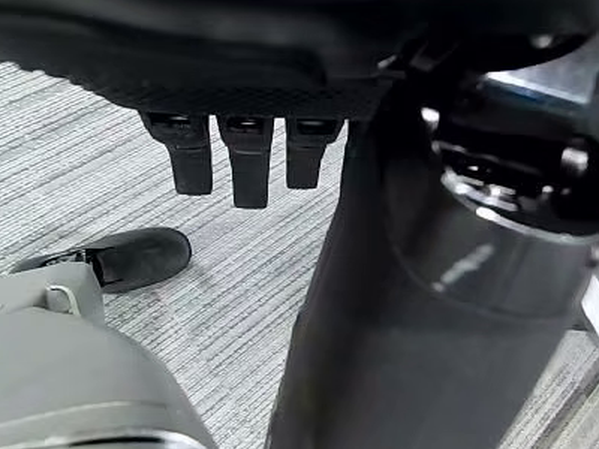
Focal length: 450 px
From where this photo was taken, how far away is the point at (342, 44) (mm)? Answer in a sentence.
Looking through the camera, the point at (342, 44) is about 62 mm away.
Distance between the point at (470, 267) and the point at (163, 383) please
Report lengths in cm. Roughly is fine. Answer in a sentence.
The direct distance between the point at (470, 267) and the point at (163, 383) works out to 13 cm.
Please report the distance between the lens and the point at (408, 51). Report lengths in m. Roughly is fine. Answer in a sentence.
The z-distance from the camera to the point at (408, 51) is 0.06 m.
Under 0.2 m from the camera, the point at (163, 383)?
yes
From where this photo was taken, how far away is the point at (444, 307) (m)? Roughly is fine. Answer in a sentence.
Measured from the camera, the point at (444, 307) is 0.08 m away.
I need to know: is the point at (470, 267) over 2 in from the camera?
yes
